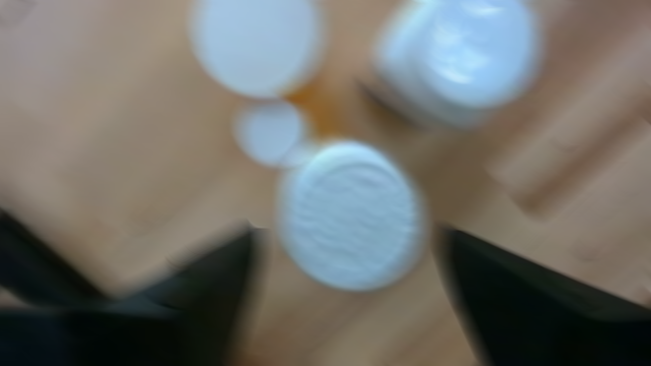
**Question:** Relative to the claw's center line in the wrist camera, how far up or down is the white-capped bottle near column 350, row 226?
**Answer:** I'd say 0.8 centimetres up.

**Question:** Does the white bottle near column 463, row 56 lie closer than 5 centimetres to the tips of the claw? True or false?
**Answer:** false

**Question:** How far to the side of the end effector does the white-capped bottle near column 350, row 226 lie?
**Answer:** About 0.3 centimetres left, I think.

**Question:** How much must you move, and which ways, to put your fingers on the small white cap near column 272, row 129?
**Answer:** The small white cap near column 272, row 129 is 3.3 centimetres left, 3.1 centimetres up and 4.0 centimetres forward.

